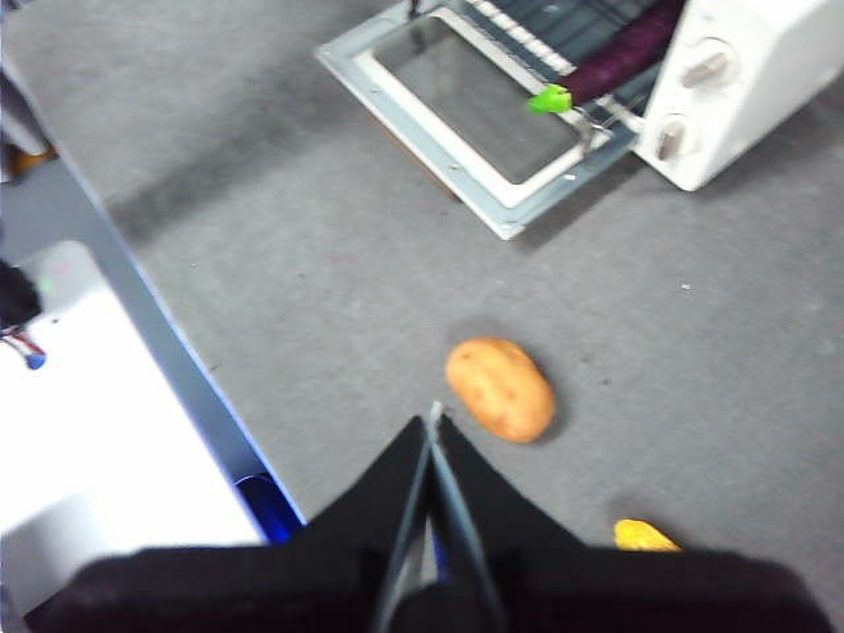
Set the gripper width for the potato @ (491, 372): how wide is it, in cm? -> 5.9 cm
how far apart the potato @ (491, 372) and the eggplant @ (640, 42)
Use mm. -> 290 mm
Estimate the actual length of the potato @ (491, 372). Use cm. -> 9.0 cm
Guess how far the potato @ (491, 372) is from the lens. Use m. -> 0.440 m
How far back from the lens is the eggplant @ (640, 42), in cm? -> 47.8 cm
